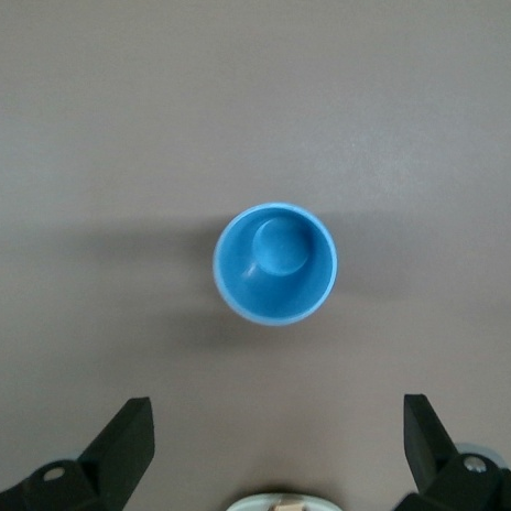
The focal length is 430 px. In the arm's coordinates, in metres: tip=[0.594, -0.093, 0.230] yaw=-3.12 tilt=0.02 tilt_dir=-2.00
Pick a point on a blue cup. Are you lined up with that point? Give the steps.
Blue cup: at (275, 262)
Spot straight below the gripper: (288, 314)
Gap right in the image ≈ -0.014 m
Gap up in the image ≈ 0.023 m
Image right, in the arm's axes = (cos(yaw), sin(yaw)) = (cos(-3.12), sin(-3.12)) = (-1.000, -0.022)
Image up, in the arm's axes = (-sin(yaw), cos(yaw)) = (0.022, -1.000)
Move = gap right · image right + gap up · image up = -0.014 · (-1.000, -0.022) + 0.023 · (0.022, -1.000) = (0.015, -0.023) m
Goal = tip + move = (0.594, -0.093) + (0.015, -0.023) = (0.609, -0.116) m
Length of the move = √(0.015² + (-0.023)²) = 0.027 m
Lined up (within 0.02 m)? 0.027 ≥ 0.02, so no
